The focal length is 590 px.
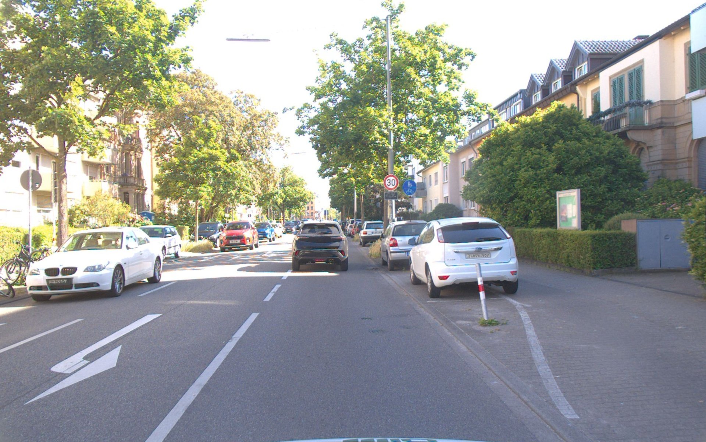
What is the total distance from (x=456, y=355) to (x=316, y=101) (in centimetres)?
2144

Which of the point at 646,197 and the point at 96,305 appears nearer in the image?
the point at 96,305

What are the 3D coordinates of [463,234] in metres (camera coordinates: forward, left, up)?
(11.29, -1.99, -0.32)

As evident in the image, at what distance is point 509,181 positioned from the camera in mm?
20034

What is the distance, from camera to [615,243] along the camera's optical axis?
46.0ft

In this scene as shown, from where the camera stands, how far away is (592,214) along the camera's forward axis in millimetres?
19599

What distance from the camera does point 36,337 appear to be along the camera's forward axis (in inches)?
329

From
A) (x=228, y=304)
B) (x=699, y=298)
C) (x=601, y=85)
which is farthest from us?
(x=601, y=85)

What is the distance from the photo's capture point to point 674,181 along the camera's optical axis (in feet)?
62.9

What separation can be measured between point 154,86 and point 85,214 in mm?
25878

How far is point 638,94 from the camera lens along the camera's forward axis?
24559mm

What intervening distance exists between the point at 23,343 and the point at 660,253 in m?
13.2

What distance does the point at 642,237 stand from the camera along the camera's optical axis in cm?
1407

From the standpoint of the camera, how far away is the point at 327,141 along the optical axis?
22790 millimetres

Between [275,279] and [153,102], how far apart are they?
6876 millimetres

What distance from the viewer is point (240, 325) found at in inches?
348

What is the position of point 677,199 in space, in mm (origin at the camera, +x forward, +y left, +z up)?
(18281, -9799, 522)

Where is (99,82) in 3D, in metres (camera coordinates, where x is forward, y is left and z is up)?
(19.29, 8.42, 4.18)

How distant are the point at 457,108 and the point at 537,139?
4.66m

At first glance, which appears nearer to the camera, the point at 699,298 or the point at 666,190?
the point at 699,298

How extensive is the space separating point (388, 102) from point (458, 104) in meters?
4.01

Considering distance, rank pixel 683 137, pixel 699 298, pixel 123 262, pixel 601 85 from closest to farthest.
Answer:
pixel 699 298 → pixel 123 262 → pixel 683 137 → pixel 601 85
